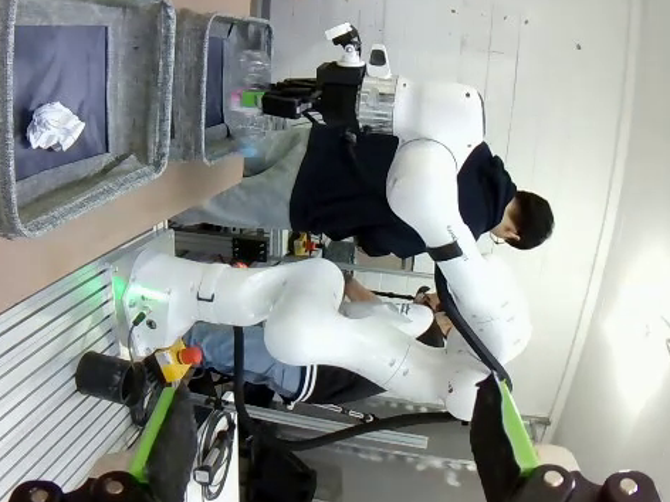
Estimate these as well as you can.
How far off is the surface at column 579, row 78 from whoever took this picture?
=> Approximately 3.18 m.
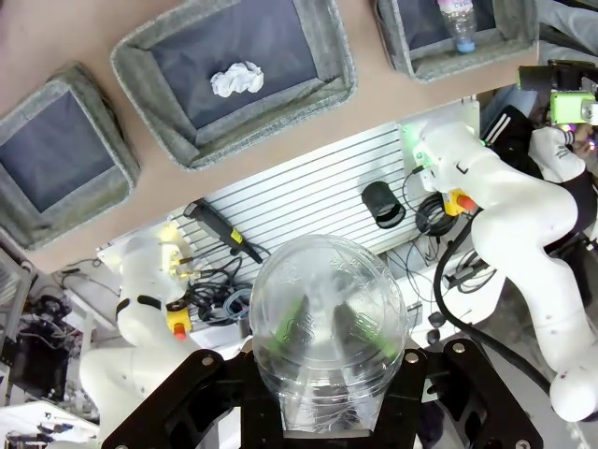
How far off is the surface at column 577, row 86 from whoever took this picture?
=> Approximately 0.22 m.
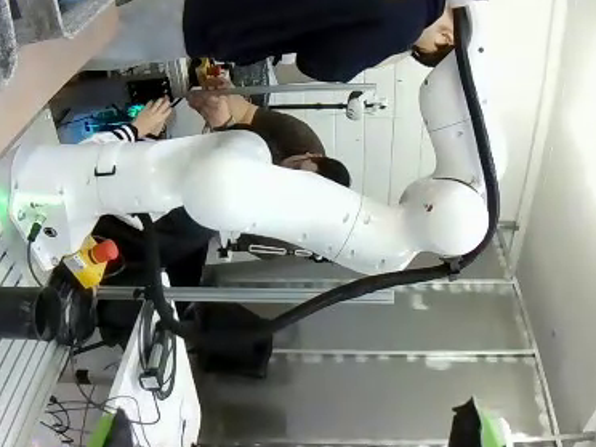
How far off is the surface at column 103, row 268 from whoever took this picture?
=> Approximately 1.01 m.
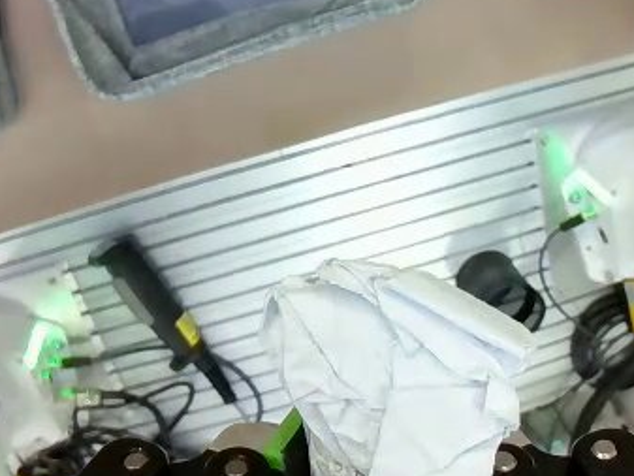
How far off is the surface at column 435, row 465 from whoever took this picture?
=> Approximately 0.10 m.
